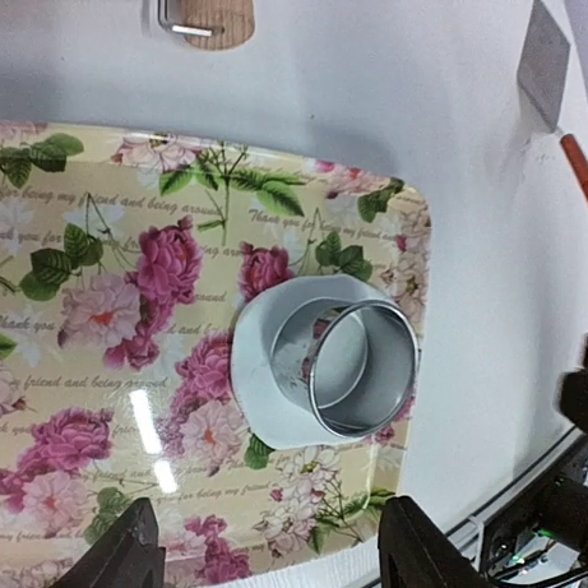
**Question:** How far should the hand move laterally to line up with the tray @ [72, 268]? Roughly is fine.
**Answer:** 8 centimetres left

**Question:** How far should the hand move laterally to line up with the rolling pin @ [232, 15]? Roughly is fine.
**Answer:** 2 centimetres left

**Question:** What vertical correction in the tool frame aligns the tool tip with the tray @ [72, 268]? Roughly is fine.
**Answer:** 3 centimetres up

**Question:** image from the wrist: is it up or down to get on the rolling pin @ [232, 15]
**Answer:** up

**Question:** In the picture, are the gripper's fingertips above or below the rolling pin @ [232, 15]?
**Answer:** below

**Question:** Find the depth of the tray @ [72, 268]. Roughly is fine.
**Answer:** 16 centimetres

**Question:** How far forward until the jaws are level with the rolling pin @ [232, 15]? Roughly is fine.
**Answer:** 12 centimetres

